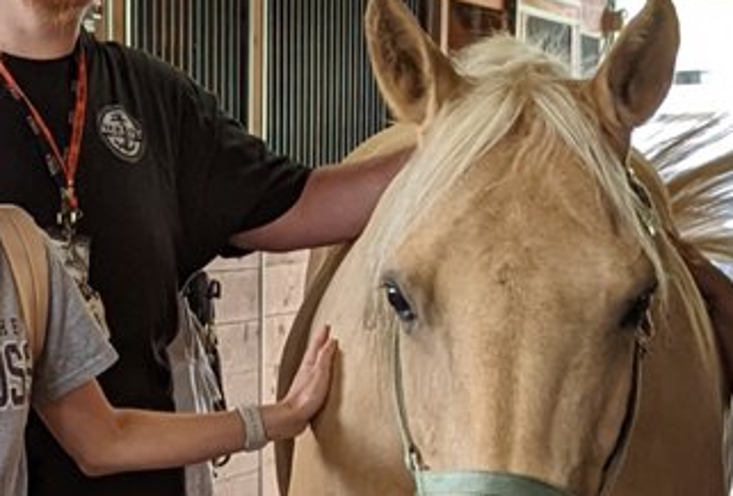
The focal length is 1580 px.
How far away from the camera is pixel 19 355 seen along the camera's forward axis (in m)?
1.49

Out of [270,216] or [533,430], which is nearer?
[533,430]

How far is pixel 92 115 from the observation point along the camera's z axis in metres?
1.96

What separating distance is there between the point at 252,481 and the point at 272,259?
2.27 ft

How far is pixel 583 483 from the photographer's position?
137cm

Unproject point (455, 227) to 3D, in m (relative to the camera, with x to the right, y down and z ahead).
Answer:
(0.08, -0.02, 1.40)

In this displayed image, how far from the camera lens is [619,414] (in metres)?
1.44

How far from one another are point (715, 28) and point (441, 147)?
21322 millimetres

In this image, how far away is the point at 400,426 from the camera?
1549 mm

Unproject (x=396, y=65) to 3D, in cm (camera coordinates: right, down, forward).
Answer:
(3, -19, 165)

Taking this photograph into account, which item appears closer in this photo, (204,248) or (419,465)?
(419,465)

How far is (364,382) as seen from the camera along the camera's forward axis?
5.88ft

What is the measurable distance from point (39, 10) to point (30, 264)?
19.7 inches

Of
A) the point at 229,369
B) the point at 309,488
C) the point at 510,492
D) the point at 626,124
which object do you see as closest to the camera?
the point at 510,492

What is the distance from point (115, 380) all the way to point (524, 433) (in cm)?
80

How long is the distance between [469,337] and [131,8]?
296 cm

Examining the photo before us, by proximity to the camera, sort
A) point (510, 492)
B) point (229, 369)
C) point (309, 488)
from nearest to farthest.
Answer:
point (510, 492) → point (309, 488) → point (229, 369)

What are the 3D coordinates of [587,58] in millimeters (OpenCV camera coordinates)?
(1135, -970, 8128)

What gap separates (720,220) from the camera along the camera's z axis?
330cm

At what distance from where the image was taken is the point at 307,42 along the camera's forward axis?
5225 mm

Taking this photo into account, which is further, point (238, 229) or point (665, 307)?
point (238, 229)

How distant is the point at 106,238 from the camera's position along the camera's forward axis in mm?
1944

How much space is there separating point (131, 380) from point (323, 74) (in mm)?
3456
